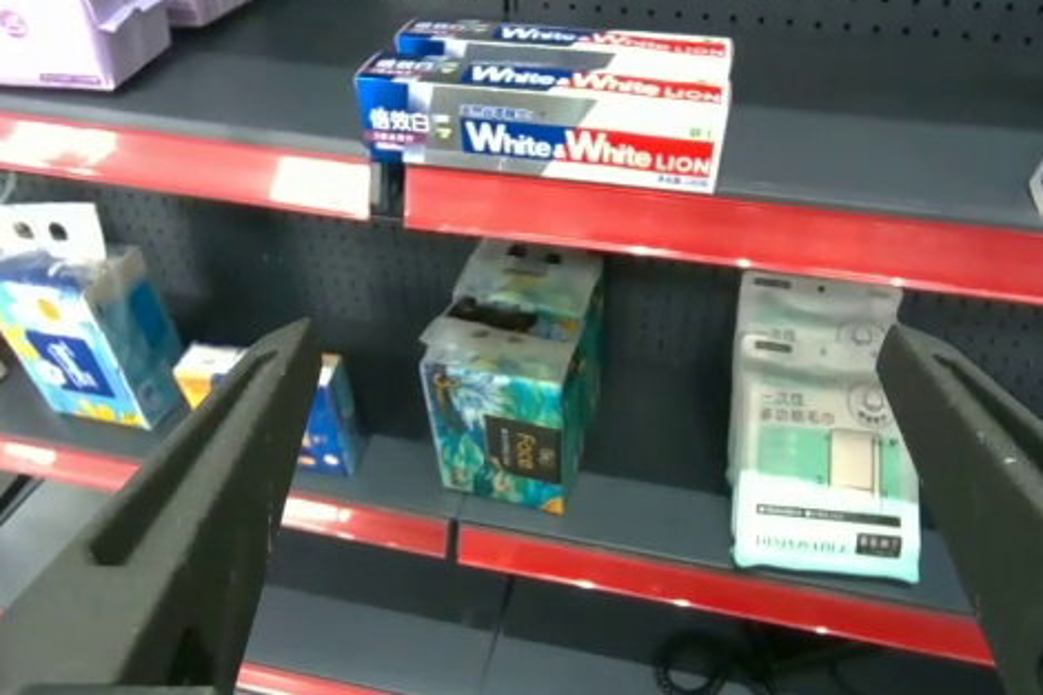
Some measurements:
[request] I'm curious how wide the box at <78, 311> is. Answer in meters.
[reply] 0.162 m.
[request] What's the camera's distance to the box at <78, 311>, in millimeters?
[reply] 698 mm.
